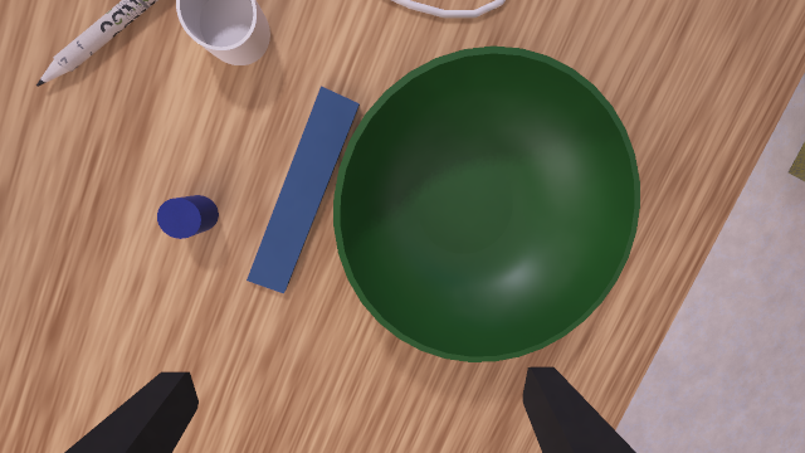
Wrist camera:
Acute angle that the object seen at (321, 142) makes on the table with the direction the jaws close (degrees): 67 deg
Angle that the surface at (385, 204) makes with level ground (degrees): 35 deg
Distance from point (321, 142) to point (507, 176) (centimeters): 11 cm
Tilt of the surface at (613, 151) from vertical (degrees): 10 deg
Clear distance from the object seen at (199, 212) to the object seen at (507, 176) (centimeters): 7 cm
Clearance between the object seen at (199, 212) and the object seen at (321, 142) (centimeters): 3 cm
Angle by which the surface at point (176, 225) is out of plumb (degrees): 90 deg
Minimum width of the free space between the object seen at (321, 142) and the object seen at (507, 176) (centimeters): 2 cm
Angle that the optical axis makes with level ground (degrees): 79 deg
